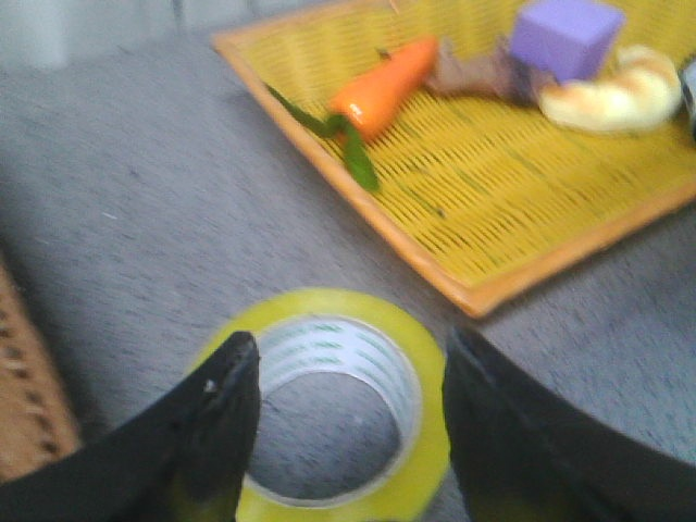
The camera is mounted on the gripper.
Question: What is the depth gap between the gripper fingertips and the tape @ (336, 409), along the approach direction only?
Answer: Approx. 12.2 cm.

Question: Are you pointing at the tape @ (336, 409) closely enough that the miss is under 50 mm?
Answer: No.

